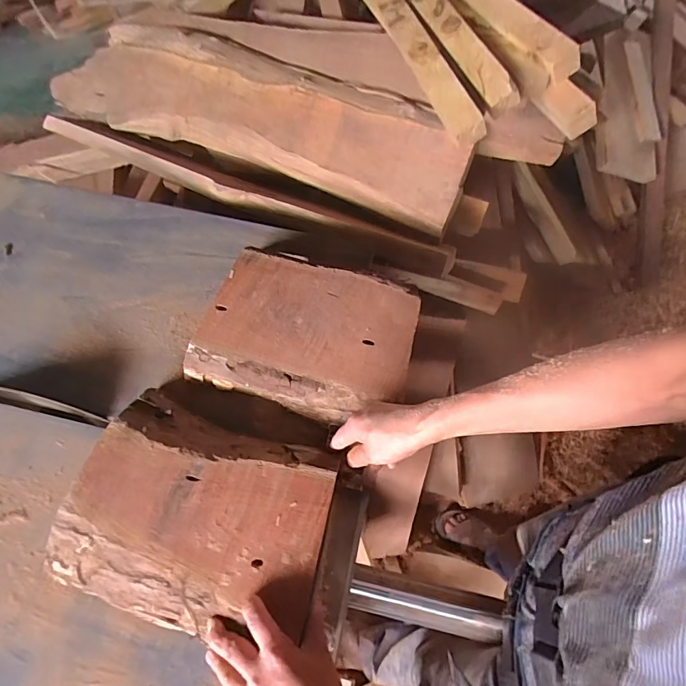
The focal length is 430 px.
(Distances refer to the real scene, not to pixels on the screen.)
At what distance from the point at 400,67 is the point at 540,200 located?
1.918ft

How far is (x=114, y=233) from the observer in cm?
77.6

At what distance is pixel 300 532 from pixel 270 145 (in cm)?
77.9

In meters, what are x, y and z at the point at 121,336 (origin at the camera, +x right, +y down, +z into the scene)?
(-0.349, -0.011, 0.674)

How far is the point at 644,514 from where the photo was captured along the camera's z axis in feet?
0.916

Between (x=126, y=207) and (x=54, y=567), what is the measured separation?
600 millimetres

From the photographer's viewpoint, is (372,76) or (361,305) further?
(372,76)

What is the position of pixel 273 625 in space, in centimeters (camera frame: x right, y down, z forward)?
(-7.1, 29.0, 43.9)

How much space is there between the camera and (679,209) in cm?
163.9

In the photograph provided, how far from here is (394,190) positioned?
33.03 inches

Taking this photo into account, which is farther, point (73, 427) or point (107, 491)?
point (73, 427)

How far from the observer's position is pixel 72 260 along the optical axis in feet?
2.440

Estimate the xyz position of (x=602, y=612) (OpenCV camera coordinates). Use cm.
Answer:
(16.6, 17.2, 27.3)

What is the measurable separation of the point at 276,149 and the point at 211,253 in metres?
0.317

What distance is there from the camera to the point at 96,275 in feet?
2.388

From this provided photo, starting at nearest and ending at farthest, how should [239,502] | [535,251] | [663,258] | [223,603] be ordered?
[223,603], [239,502], [535,251], [663,258]

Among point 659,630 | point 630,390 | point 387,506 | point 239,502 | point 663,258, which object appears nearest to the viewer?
point 659,630

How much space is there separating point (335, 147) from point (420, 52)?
0.224 m

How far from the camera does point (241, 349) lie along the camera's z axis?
60.5 cm

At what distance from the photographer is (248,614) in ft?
1.454

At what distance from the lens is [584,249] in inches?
63.67

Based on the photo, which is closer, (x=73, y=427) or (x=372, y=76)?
(x=73, y=427)

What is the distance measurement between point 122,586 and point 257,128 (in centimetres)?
86.0
